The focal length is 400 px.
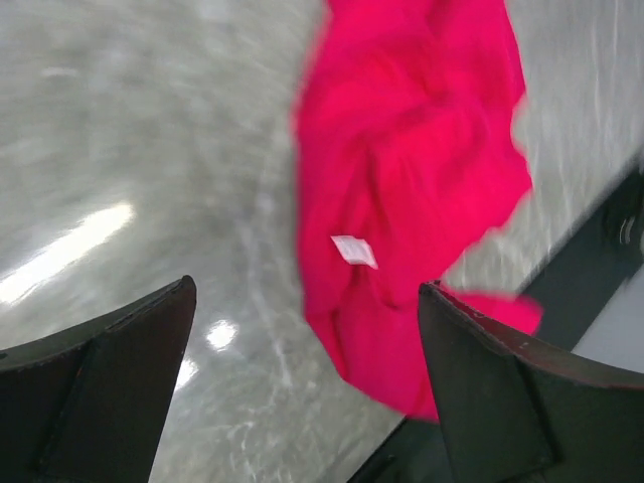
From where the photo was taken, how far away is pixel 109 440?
9.0cm

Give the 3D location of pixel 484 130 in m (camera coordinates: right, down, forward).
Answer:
(0.157, -0.109, 0.376)

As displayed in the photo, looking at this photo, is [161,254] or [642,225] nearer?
[161,254]

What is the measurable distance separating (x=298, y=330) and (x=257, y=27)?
10.65 inches

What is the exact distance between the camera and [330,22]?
351 mm

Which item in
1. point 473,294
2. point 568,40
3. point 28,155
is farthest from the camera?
point 568,40

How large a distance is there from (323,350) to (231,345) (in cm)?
8.7

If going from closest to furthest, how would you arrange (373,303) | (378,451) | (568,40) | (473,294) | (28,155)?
1. (28,155)
2. (373,303)
3. (378,451)
4. (473,294)
5. (568,40)

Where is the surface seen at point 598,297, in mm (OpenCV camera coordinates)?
(369, 71, 517)

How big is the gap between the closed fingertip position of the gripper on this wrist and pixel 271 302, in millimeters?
207

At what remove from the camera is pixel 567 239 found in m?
0.498

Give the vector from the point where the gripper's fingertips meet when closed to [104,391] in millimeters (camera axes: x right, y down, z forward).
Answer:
(-43, 16, -62)

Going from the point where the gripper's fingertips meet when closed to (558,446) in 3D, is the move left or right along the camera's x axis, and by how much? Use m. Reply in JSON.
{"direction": "right", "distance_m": 0.043}

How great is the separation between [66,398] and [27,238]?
263 millimetres

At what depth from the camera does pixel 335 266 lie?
13.39 inches

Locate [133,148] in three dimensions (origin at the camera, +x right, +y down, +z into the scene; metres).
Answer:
(-0.146, -0.075, 0.305)

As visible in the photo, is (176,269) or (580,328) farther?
(580,328)

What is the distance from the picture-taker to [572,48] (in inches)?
19.53

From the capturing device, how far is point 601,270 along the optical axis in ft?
1.699

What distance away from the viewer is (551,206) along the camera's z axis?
486 millimetres

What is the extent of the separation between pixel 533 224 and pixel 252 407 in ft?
1.256

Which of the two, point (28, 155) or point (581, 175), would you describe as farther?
point (581, 175)

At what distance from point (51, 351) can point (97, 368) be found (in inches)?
0.39

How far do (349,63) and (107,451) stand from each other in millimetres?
344

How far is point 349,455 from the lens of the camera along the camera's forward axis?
1.260 feet

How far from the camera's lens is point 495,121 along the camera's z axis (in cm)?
39.9

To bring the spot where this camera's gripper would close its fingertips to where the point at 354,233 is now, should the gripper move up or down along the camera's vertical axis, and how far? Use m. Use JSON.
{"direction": "up", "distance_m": 0.027}
